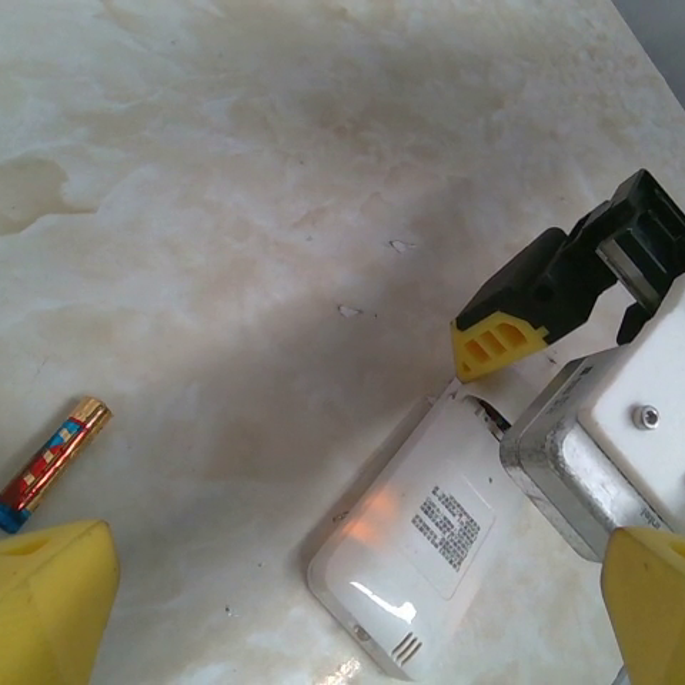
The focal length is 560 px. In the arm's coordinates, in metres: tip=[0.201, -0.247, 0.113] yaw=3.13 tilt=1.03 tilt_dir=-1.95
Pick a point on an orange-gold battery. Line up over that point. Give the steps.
Orange-gold battery: pixel (17, 500)
Spot straight below the gripper: (190, 588)
Error right in the picture ≈ -0.052 m
Error up in the picture ≈ 0.018 m
Picture right, in the arm's axes = (cos(yaw), sin(yaw)) = (cos(3.13), sin(3.13)) = (-1.000, 0.012)
Picture up, in the arm's axes = (-sin(yaw), cos(yaw)) = (-0.012, -1.000)
Move = error right × picture right + error up × picture up = -0.052 × (-1.000, 0.012) + 0.018 × (-0.012, -1.000) = (0.052, -0.019) m
Goal = tip + move = (0.201, -0.247) + (0.052, -0.019) = (0.253, -0.266) m
Distance to move = √(0.052² + (-0.019)²) = 0.055 m
Already lined up (within 0.02 m)? 0.055 ≥ 0.02, so no
